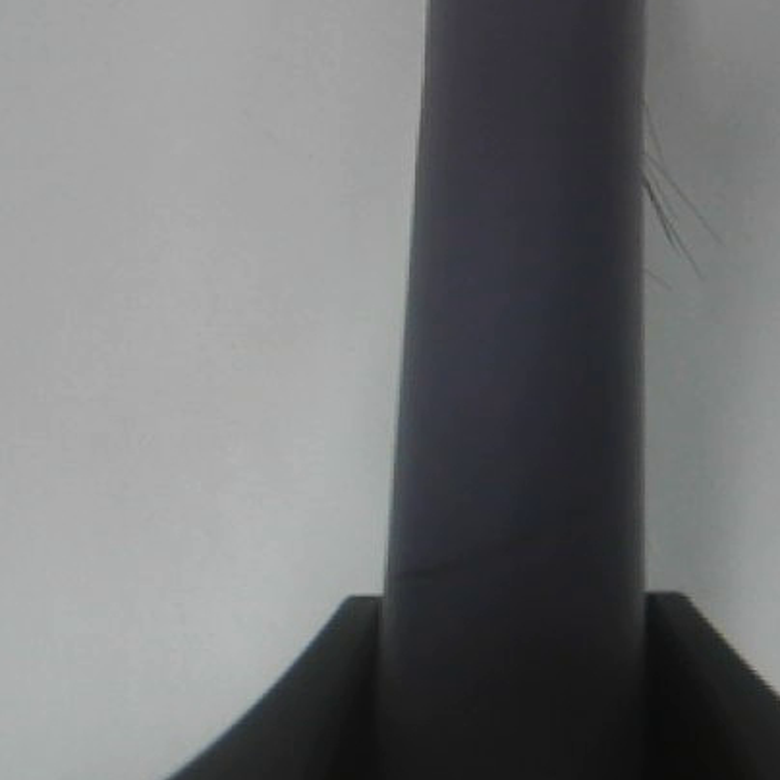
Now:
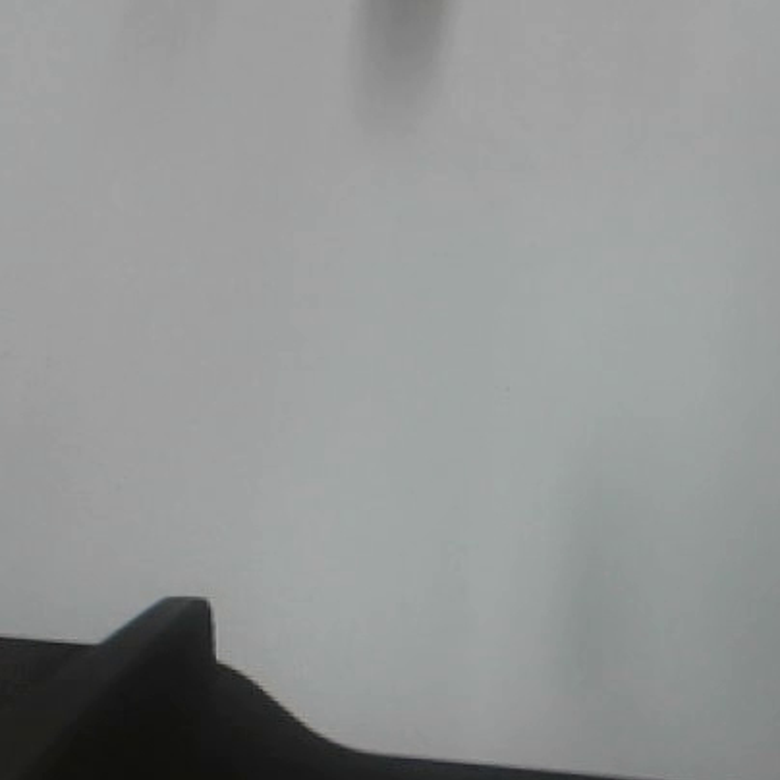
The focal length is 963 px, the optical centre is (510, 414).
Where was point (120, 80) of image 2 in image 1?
[202, 516]
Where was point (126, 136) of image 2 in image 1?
[222, 591]
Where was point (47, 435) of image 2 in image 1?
out of view
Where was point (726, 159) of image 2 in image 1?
out of view
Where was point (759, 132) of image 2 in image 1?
out of view
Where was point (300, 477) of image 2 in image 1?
out of view
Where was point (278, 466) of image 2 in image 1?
out of view
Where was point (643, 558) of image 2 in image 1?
out of view
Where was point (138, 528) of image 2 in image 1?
out of view
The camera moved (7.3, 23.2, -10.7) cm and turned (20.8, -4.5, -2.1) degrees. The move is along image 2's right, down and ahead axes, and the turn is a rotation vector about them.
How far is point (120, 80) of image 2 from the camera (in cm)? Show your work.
Same point in image 1: (202, 516)
Lens distortion: small
Corrected for the turn = (202, 516) rotated by (-20.8, 4.5, 2.1) degrees = (245, 882)
Disparity in y = 882 - 80 = 802 px
Pixels from centre = 882 - 414 = 468 px
Depth = (focal length × move down - pixels from centre × move ahead) / disparity = (963 × 23.2 - 468 × (-10.7)) / 802 = (22341.6 - (-5007.6)) / 802 = 27349.2 / 802 = 34.1 cm
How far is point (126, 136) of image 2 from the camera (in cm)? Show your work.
Same point in image 1: (222, 591)
Lens distortion: small
Corrected for the turn = (222, 591) rotated by (-20.8, 4.5, 2.1) degrees = (254, 977)
Disparity in y = 977 - 136 = 841 px
Pixels from centre = 977 - 414 = 563 px
Depth = (focal length × move down - pixels from centre × move ahead) / disparity = (963 × 23.2 - 563 × (-10.7)) / 841 = (22341.6 - (-6024.1)) / 841 = 28365.7 / 841 = 33.7 cm
